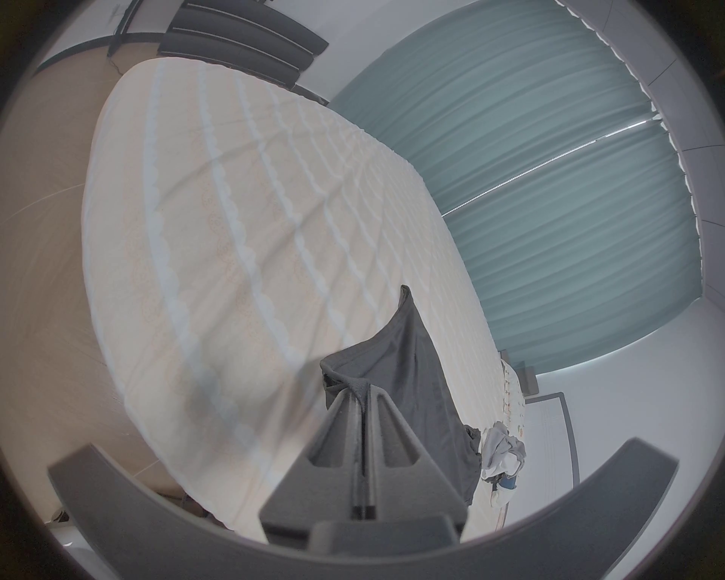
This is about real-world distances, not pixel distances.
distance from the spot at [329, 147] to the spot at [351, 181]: 96 millimetres
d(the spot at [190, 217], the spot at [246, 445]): 201 millimetres
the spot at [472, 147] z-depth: 1123 millimetres
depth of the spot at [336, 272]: 263 millimetres
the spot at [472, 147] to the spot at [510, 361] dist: 1898 millimetres
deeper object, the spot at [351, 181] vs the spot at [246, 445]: the spot at [351, 181]
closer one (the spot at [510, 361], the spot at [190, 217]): the spot at [190, 217]
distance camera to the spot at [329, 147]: 374 millimetres
